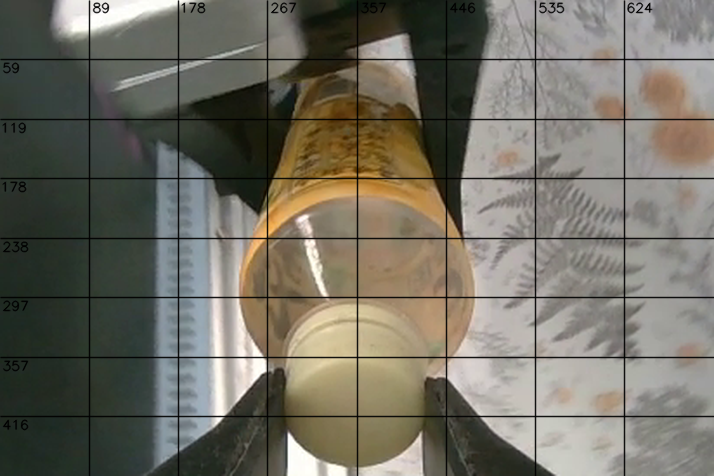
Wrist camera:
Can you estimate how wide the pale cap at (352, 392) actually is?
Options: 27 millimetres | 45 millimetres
27 millimetres
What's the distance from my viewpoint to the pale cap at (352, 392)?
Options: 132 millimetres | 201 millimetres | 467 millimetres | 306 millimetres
132 millimetres
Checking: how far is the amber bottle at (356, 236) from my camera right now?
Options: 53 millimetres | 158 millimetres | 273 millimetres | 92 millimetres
158 millimetres
